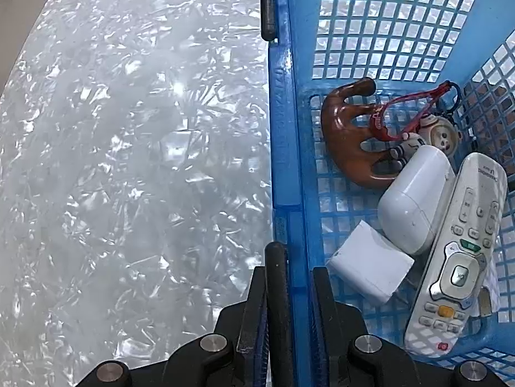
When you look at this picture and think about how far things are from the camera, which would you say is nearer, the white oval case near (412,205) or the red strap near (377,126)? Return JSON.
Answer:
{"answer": "white oval case"}
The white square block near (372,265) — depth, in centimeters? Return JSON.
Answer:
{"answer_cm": 20.6}
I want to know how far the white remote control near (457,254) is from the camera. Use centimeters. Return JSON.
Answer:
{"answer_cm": 20.0}
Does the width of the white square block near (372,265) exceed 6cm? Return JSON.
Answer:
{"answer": false}
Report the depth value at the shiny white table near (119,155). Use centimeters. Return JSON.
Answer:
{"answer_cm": 25.6}
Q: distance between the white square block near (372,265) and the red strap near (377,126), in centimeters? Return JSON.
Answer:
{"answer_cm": 10.1}
